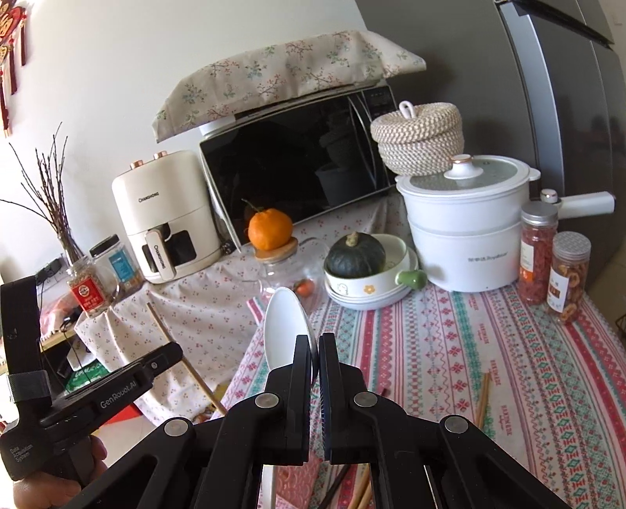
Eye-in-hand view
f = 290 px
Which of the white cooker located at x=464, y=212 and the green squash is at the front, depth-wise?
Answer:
the white cooker
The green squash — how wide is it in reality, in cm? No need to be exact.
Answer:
10 centimetres
